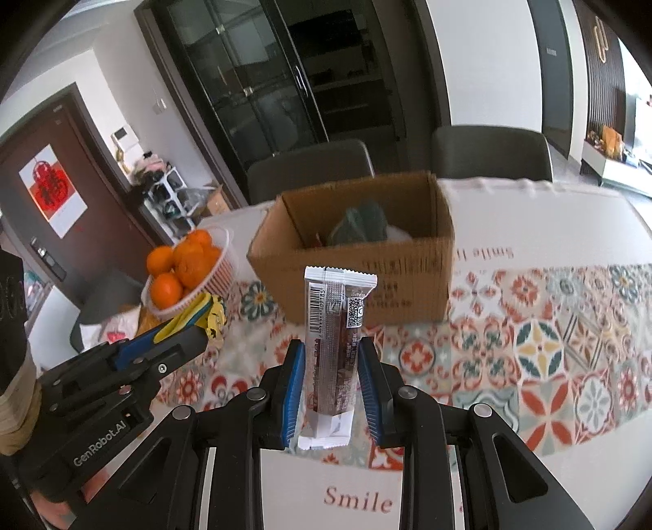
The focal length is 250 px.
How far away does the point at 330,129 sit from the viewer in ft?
9.529

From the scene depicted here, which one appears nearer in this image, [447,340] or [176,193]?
[447,340]

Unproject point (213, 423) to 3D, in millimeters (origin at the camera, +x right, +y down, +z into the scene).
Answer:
(-38, 47, 67)

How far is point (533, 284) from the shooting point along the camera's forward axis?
0.307 meters

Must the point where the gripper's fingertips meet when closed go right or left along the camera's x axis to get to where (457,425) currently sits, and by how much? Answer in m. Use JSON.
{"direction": "right", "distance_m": 0.041}

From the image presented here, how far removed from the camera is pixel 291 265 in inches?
11.05

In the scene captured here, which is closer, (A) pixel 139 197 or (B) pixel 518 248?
(B) pixel 518 248

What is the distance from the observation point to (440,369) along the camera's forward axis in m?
0.288

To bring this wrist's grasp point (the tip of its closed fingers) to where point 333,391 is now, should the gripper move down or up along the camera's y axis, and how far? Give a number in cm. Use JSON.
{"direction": "down", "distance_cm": 2.0}

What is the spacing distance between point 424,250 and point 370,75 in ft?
10.546

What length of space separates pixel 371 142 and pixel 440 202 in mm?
2784

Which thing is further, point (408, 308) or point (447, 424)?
point (408, 308)

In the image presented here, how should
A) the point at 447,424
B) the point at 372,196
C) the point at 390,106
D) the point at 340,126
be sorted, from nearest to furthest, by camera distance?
the point at 447,424
the point at 372,196
the point at 390,106
the point at 340,126

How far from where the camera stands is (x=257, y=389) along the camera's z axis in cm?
8.0

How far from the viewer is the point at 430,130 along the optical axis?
1.298 meters

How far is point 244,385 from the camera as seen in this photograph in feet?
1.155

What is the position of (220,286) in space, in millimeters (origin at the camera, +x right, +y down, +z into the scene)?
(-217, 12, 466)

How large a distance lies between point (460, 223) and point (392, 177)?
20.4 cm

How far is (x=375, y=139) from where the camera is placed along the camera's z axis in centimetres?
263.3

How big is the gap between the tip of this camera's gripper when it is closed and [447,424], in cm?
7.4

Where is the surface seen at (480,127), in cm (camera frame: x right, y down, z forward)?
(40.3, -40.8, 48.8)

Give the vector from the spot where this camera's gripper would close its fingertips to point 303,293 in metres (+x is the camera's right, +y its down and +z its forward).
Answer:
(-0.035, -0.020, 0.192)

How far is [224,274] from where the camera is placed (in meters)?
0.472

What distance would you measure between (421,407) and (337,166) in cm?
63.7

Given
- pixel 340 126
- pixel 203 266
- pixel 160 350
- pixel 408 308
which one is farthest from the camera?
pixel 340 126

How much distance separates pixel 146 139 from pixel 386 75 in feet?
5.889

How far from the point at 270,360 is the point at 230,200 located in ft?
5.593
